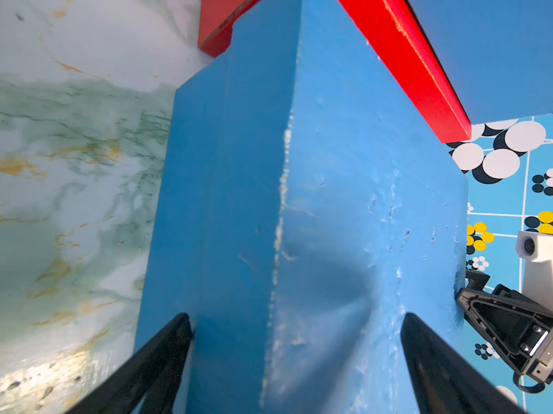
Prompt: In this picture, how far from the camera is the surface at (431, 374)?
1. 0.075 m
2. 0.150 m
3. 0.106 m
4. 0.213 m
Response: 1. 0.075 m

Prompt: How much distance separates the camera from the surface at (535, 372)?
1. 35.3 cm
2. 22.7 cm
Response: 2. 22.7 cm

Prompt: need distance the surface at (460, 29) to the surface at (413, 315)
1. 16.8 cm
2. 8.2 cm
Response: 1. 16.8 cm

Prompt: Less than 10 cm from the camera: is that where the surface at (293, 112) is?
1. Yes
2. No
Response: 1. Yes

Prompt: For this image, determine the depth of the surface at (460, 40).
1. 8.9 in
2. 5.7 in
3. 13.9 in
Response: 2. 5.7 in

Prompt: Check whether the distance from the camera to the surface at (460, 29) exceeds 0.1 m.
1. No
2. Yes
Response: 2. Yes

